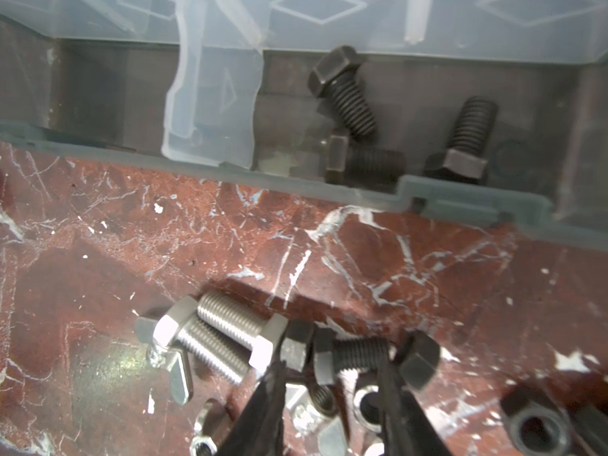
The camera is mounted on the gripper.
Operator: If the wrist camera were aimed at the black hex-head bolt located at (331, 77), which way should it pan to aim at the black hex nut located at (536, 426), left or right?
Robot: right
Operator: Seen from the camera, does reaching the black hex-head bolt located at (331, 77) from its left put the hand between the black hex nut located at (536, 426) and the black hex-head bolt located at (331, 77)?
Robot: no
